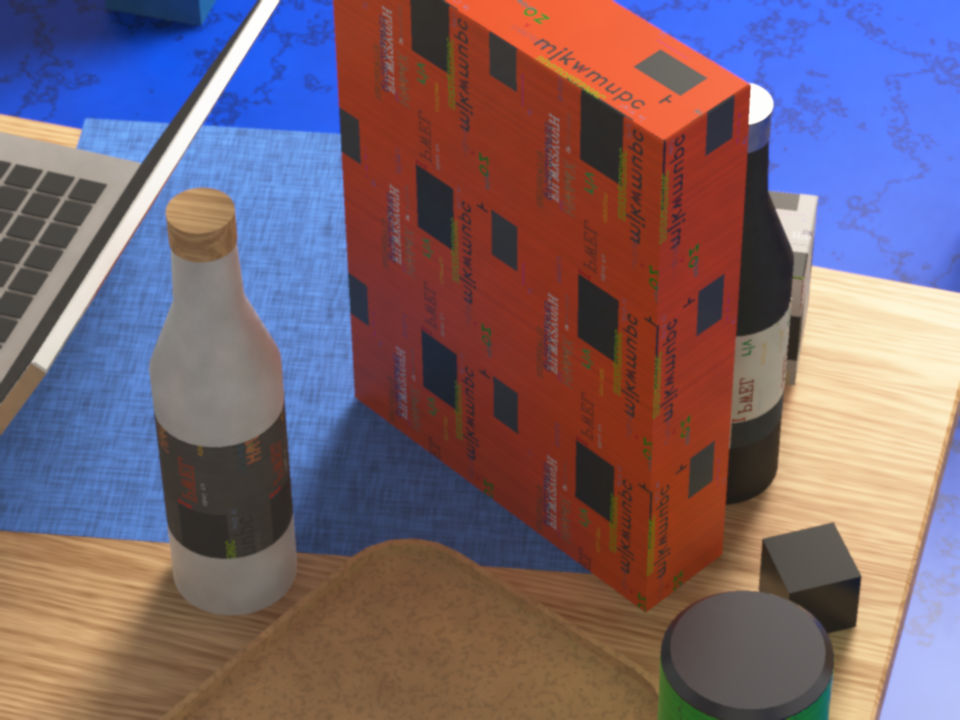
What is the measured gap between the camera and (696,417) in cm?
144.0

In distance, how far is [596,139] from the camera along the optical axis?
1.334 metres

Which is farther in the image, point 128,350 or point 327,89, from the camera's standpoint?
point 327,89

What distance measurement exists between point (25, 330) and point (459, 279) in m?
0.276

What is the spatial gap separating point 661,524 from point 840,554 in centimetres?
8.7

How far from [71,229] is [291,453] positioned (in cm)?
19.9

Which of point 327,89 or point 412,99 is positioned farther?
point 327,89

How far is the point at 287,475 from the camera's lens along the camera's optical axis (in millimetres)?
1474

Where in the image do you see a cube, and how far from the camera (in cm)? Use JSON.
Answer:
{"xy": [813, 574], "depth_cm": 147.3}

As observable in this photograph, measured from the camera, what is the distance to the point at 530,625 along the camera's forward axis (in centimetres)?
149.6

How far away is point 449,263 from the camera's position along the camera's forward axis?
4.837 ft

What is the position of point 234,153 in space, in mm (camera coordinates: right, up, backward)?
(-136, 114, -1750)

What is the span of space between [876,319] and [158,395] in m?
0.420

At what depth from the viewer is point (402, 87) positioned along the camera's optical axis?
1.427 m

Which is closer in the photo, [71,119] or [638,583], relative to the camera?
[638,583]

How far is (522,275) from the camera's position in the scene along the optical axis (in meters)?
1.432

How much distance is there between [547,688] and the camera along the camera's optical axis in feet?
4.815

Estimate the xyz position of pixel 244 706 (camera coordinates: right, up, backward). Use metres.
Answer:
(-0.109, -0.160, -1.462)
